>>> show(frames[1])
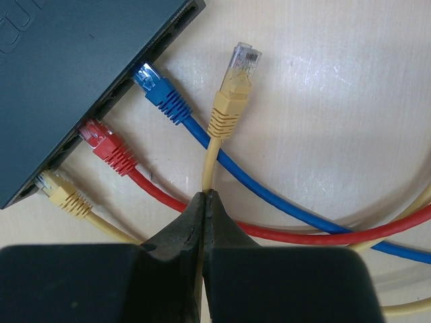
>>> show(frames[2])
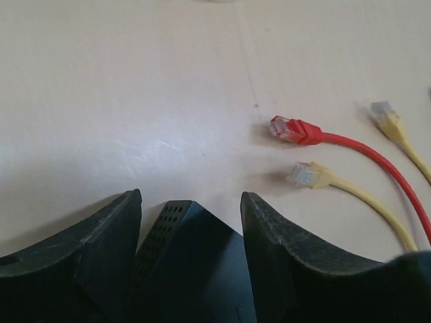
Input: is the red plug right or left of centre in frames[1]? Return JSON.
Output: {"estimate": "left"}
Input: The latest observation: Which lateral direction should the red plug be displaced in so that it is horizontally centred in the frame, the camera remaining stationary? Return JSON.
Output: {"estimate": "left"}
